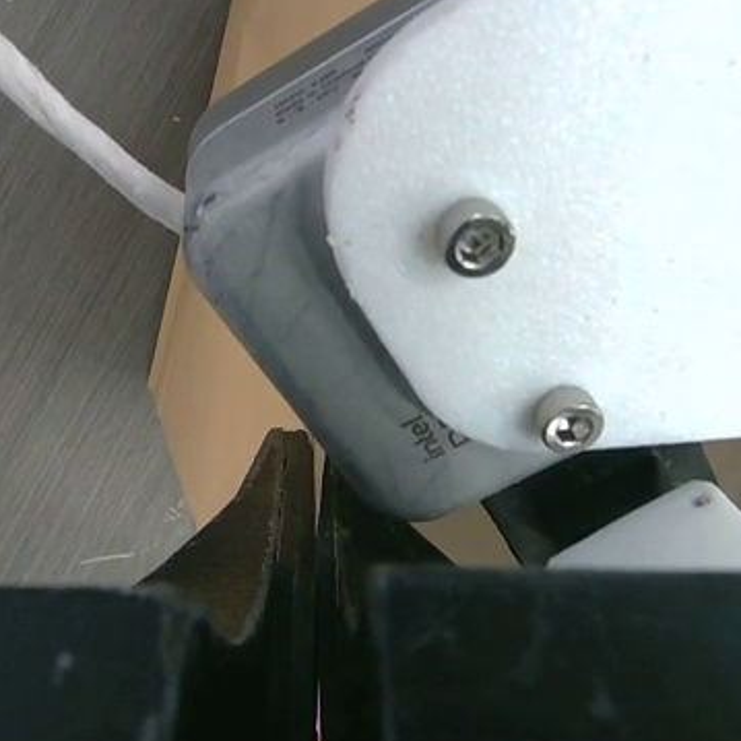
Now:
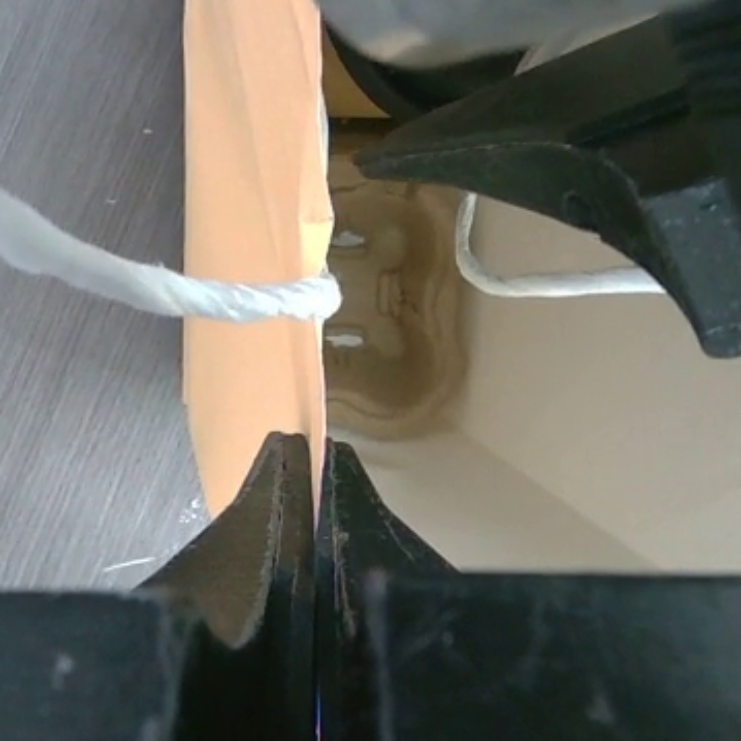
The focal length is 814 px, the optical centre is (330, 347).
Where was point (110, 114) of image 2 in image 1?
[140, 97]
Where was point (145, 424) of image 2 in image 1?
[140, 418]
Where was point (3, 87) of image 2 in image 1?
[33, 56]
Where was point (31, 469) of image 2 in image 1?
[18, 453]
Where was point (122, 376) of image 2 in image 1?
[123, 367]
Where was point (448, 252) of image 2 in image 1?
hidden
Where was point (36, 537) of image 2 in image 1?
[15, 523]
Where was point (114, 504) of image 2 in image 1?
[99, 497]
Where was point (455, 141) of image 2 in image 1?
moved
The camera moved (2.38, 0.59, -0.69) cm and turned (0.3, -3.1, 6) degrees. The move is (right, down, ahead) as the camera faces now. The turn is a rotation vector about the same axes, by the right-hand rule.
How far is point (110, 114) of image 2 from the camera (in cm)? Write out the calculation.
In image 1: (140, 97)
Lens distortion: small
With the camera's turn undone = (140, 97) rotated by (-0.3, 3.1, -6) degrees = (162, 123)
Parallax in x = 162 - 110 = 52 px
Pixels from centre = 162 - 330 = -168 px
Depth = (focal length · move right - pixels from centre · move ahead) / parallax = (814 · 2.38 - (-168) · (-0.69)) / 52 = (1937.32 - 115.92) / 52 = 1821.4 / 52 = 35.0 cm
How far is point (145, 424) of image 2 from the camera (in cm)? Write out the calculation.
In image 1: (140, 418)
Lens distortion: small
With the camera's turn undone = (140, 418) rotated by (-0.3, 3.1, -6) degrees = (194, 438)
Parallax in x = 194 - 145 = 49 px
Pixels from centre = 194 - 330 = -136 px
Depth = (focal length · move right - pixels from centre · move ahead) / parallax = (814 · 2.38 - (-136) · (-0.69)) / 49 = (1937.32 - 93.84) / 49 = 1843.48 / 49 = 37.6 cm
